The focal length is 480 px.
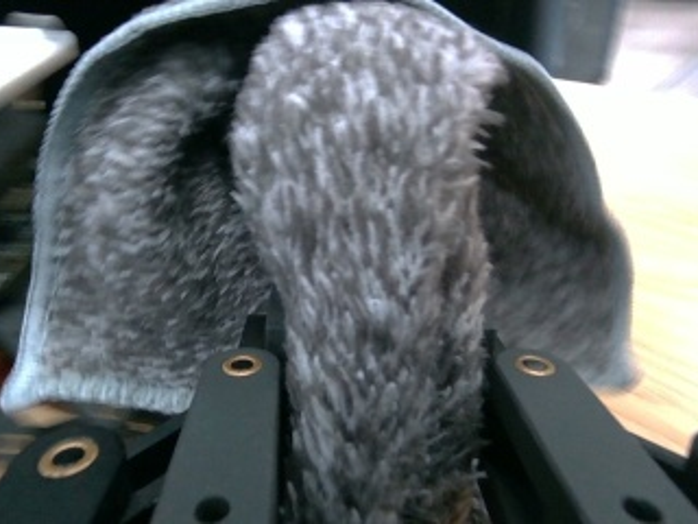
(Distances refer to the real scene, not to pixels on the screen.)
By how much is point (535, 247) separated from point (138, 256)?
0.101 m

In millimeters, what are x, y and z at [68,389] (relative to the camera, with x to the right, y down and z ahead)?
(-59, 27, 96)

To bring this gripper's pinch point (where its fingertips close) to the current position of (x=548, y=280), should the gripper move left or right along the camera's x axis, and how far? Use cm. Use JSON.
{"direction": "right", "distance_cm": 5.1}

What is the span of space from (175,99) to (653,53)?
8.070 feet

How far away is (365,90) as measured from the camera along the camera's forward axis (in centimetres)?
7.3

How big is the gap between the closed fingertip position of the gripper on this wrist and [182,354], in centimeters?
4.7

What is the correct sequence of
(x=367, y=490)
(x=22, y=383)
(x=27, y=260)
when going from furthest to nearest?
(x=27, y=260), (x=22, y=383), (x=367, y=490)

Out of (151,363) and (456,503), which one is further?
(151,363)

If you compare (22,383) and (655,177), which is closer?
(22,383)

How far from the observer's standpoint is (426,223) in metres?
0.071

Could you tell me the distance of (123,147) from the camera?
0.318 ft

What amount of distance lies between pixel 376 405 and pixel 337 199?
31 millimetres

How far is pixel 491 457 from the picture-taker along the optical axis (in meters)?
0.073

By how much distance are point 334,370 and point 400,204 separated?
0.026 meters

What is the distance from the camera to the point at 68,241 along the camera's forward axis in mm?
99

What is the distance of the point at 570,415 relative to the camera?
0.064 meters

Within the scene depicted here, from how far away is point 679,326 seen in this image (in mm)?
258

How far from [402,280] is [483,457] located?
0.031 metres

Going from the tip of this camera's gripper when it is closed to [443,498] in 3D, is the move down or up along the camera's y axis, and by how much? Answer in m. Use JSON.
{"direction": "down", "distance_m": 0.029}

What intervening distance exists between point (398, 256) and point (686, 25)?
111.69 inches

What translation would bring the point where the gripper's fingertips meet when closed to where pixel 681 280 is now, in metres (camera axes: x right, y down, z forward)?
(0.189, 0.004, 0.170)

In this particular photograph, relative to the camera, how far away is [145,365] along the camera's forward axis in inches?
4.34

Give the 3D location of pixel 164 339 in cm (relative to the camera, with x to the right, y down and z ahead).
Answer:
(-4.5, 1.9, 11.3)

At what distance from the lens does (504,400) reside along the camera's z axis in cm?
7.0

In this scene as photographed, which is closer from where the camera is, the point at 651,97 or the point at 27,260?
the point at 27,260

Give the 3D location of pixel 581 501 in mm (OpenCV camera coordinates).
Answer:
(24, 25, 50)

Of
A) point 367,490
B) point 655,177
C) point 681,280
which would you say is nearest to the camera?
point 367,490
